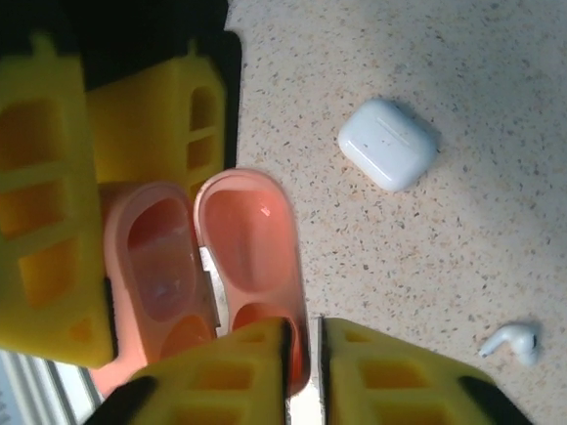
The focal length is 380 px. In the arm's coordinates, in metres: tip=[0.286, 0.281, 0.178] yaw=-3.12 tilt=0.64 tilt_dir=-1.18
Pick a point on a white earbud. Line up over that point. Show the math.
White earbud: pixel (514, 343)
Going straight down, the gripper lands at: (305, 336)
Offset right in the image ≈ 0.082 m
Offset up in the image ≈ -0.035 m
Image right, in the arm's axes = (cos(yaw), sin(yaw)) = (cos(-3.12), sin(-3.12)) = (-1.000, -0.022)
Image up, in the arm's axes = (-sin(yaw), cos(yaw)) = (0.022, -1.000)
Move = offset right × image right + offset up × image up = 0.082 × (-1.000, -0.022) + (-0.035) × (0.022, -1.000) = (-0.083, 0.033) m
New position = tip + move = (0.286, 0.281) + (-0.083, 0.033) = (0.203, 0.314) m
Distance to move = √((-0.083)² + 0.033²) = 0.089 m
Lined up before the move (within 0.02 m)? 0.089 ≥ 0.02, so no
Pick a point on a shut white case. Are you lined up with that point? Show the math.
Shut white case: pixel (388, 143)
Going straight down, the gripper lands at: (305, 336)
Offset right in the image ≈ 0.017 m
Offset up in the image ≈ 0.085 m
Image right, in the arm's axes = (cos(yaw), sin(yaw)) = (cos(-3.12), sin(-3.12)) = (-1.000, -0.022)
Image up, in the arm's axes = (-sin(yaw), cos(yaw)) = (0.022, -1.000)
Move = offset right × image right + offset up × image up = 0.017 × (-1.000, -0.022) + 0.085 × (0.022, -1.000) = (-0.015, -0.085) m
New position = tip + move = (0.286, 0.281) + (-0.015, -0.085) = (0.271, 0.196) m
Distance to move = √((-0.015)² + (-0.085)²) = 0.086 m
Lined up (within 0.02 m)? 0.086 ≥ 0.02, so no
